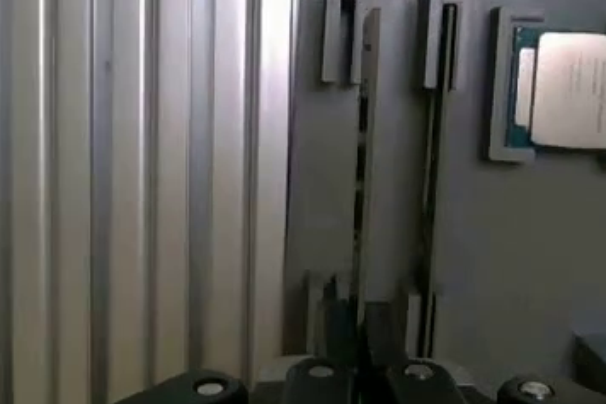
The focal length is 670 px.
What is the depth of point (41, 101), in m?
0.27
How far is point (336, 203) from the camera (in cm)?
26.1
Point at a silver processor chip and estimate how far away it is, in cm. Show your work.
Position in the image: (584, 72)
Edges: (579, 147), (587, 35)
Size in the image = √((587 − 579)² + (147 − 35)²) = 112 px
Real size ≈ 4.1 cm
Distance = focal length × real size / size in the image = 670 × 4.1 / 112 = 24.5 cm
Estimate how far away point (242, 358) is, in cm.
27.1
